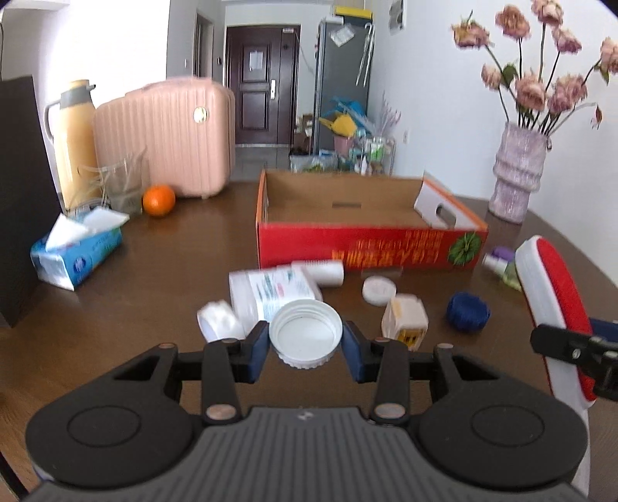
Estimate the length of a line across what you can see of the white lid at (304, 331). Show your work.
True size ≈ 3.5 cm
Opposite edges: (289, 364), (320, 301)
Size in pixels = √((320 − 289)² + (364 − 301)²) = 70 px
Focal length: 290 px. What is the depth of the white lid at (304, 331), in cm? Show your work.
Depth = focal length × true size / size in pixels = 290 × 3.5 / 70 = 14.5 cm
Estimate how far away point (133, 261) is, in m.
0.372
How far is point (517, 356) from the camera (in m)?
0.253
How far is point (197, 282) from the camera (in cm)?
34.4
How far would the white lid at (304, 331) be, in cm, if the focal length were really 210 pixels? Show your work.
Depth = focal length × true size / size in pixels = 210 × 3.5 / 70 = 10.5 cm
